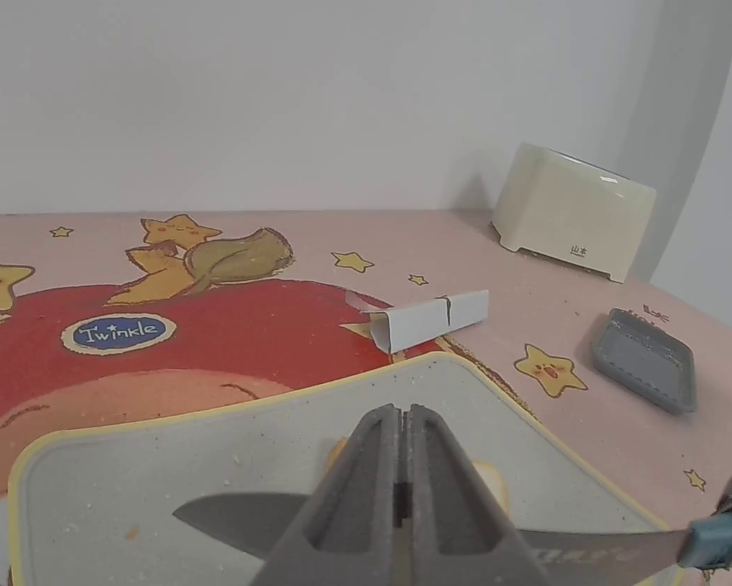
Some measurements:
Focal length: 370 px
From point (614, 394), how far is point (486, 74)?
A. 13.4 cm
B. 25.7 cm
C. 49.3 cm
C. 49.3 cm
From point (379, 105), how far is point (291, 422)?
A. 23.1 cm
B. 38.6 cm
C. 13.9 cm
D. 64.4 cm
B. 38.6 cm
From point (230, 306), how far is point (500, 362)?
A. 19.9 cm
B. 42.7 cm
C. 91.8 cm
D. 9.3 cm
A. 19.9 cm
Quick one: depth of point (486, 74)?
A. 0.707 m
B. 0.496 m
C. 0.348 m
B. 0.496 m
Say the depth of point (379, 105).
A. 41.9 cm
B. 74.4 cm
A. 41.9 cm
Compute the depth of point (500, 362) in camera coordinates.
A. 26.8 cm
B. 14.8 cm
A. 26.8 cm
